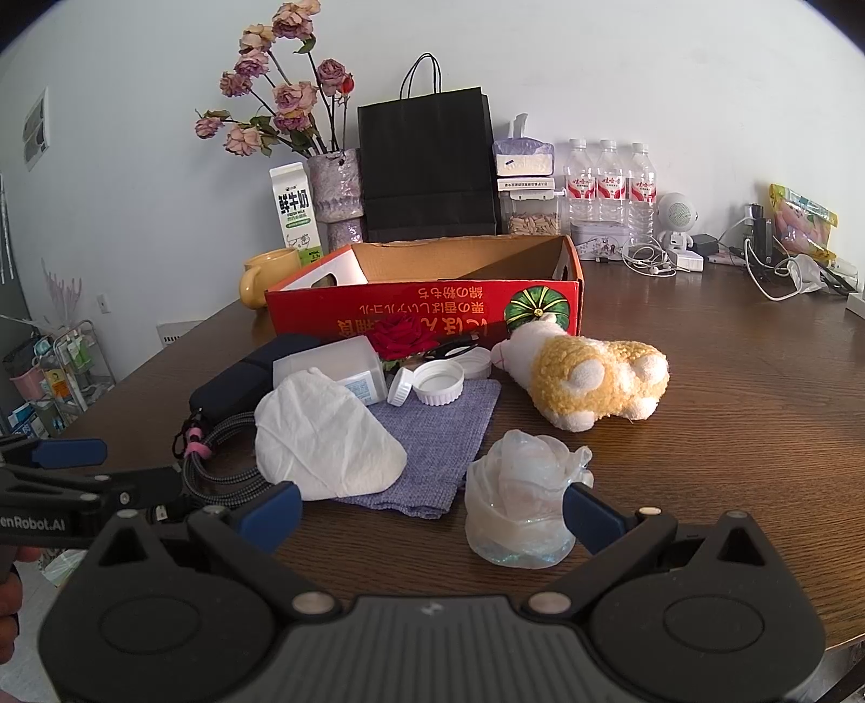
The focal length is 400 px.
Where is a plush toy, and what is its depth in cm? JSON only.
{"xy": [578, 382], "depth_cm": 23.4}
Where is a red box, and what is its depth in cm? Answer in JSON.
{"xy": [464, 284], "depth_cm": 34.6}
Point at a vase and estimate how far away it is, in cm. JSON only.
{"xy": [334, 174], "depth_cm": 69.6}
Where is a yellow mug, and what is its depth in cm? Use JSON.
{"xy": [271, 267], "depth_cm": 57.5}
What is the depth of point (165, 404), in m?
0.372
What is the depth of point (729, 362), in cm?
31.8
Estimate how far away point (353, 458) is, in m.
0.233
